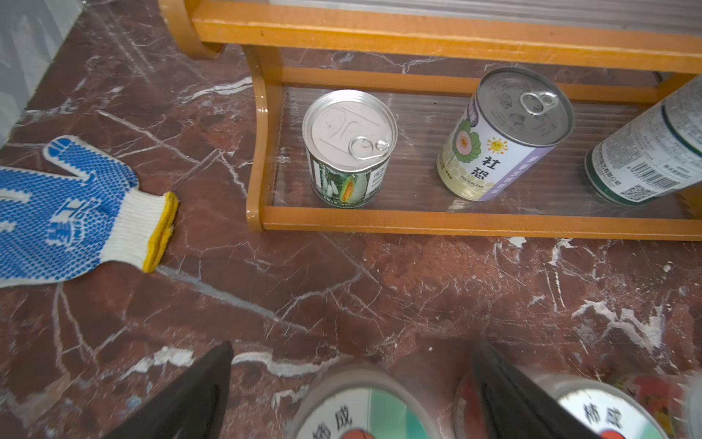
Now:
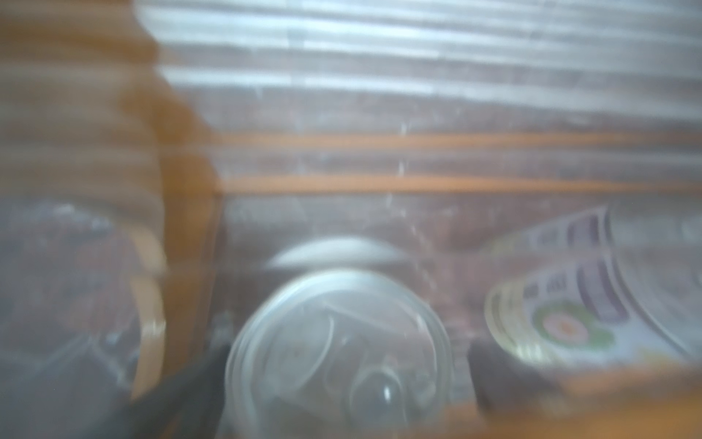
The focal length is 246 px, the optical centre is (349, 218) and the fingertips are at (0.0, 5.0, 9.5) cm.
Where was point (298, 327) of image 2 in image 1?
[329, 114]
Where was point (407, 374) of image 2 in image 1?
[374, 136]
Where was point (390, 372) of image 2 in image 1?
[366, 135]
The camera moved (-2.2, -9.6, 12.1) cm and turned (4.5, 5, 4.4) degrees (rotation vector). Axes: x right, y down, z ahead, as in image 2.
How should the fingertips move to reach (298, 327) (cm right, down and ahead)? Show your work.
In image 1: (329, 114)
Lens distortion: small, but non-square pixels can throw off triangulation
Estimated depth ~ 8.4 cm
Right of the camera ~ -1.7 cm
Down from the camera ~ 3.5 cm
From the fingertips = (right, down, depth) - fingertips = (-1.7, 3.5, 8.4) - (0.0, 5.0, 9.5) = (-1.7, -1.5, -1.1) cm
Between the fingers? no
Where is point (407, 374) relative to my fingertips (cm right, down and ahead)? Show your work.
In image 1: (374, 136)
Lens distortion: small, but non-square pixels can throw off triangulation
Estimated depth ~ 8.4 cm
Right of the camera ~ 2.0 cm
Down from the camera ~ 5.0 cm
From the fingertips = (right, down, depth) - fingertips = (2.0, 5.0, 8.4) - (0.0, 5.0, 9.5) = (2.0, 0.0, -1.1) cm
Between the fingers? yes
